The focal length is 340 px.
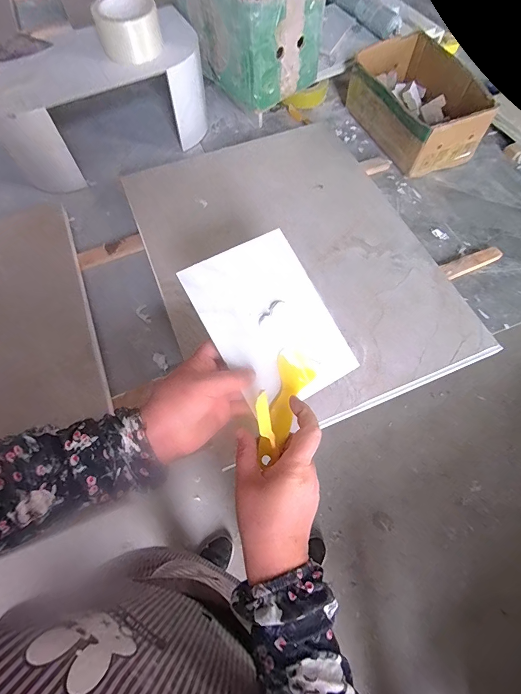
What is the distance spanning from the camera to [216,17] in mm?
597

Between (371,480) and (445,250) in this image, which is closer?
(445,250)

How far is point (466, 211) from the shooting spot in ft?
2.12

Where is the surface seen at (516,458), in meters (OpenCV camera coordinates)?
(0.945, 0.411, 1.264)

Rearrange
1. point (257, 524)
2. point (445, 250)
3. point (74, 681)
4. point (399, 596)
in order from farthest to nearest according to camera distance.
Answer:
point (399, 596)
point (445, 250)
point (257, 524)
point (74, 681)

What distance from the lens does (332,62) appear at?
72.4 centimetres

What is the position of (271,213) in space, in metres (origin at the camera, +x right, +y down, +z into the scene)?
(0.019, -0.234, 0.597)

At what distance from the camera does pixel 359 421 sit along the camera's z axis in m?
1.27

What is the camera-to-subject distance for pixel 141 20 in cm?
56.1

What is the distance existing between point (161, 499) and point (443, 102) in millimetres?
1369

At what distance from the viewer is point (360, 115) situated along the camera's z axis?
28.95 inches

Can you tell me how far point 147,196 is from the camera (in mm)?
614

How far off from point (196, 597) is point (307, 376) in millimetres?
292

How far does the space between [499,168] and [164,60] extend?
669 millimetres

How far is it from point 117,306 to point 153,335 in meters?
0.09

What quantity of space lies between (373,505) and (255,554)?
3.517 feet

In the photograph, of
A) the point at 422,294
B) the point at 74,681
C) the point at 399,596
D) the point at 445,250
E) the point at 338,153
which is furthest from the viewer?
the point at 399,596

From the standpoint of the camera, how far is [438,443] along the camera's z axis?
4.187 ft

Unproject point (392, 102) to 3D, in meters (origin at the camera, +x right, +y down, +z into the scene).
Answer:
(0.242, -0.449, 0.628)

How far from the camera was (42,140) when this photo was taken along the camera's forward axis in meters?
0.58

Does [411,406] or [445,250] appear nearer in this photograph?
[445,250]

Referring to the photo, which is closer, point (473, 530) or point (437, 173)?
point (437, 173)

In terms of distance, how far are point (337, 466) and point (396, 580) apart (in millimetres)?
394
